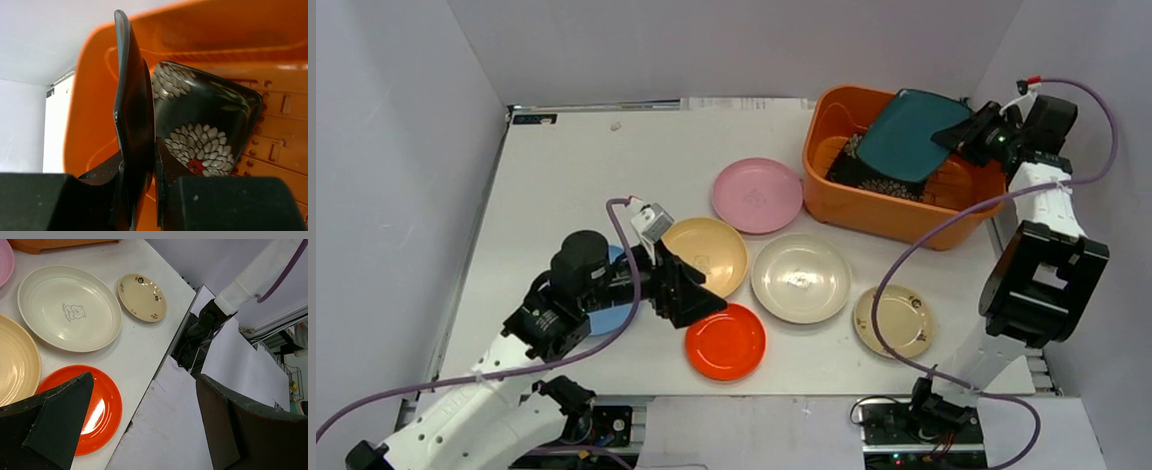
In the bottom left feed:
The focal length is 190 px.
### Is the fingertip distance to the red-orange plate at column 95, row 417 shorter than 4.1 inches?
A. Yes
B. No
B

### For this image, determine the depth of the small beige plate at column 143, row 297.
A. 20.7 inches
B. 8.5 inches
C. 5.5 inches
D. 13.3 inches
A

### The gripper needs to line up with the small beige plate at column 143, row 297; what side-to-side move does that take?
0.7 inches left

